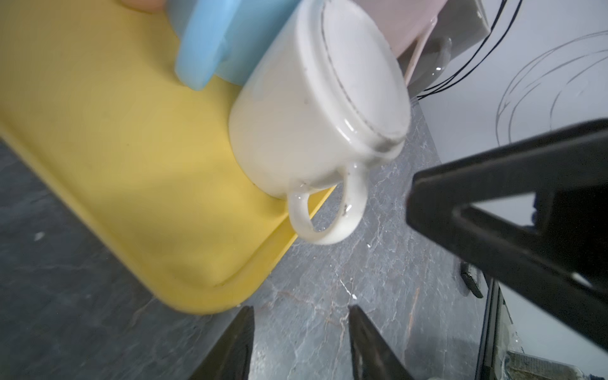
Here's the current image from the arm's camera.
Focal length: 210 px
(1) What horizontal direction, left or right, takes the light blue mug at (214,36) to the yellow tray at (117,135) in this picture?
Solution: left
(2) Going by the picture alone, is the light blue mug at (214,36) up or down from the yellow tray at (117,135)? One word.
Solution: up
